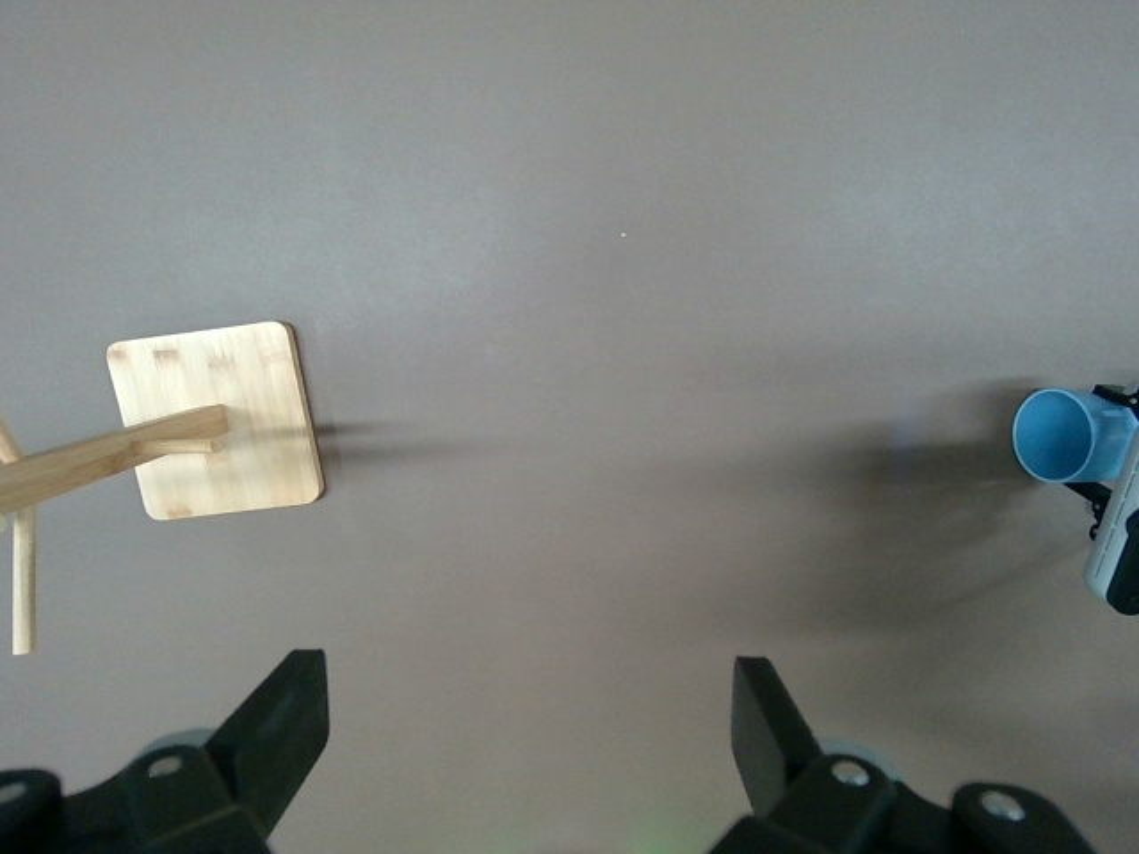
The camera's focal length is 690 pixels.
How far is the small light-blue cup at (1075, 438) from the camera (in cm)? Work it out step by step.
True span ≈ 7.0 cm
Opposite edges: (1075, 392), (1075, 481)
Span in the image = 481 - 392 = 89 px
Depth = focal length × true span / span in the image = 690 × 7.0 / 89 = 54.3 cm
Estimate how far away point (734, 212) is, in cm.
56.6
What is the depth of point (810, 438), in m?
0.601
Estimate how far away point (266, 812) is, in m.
0.120
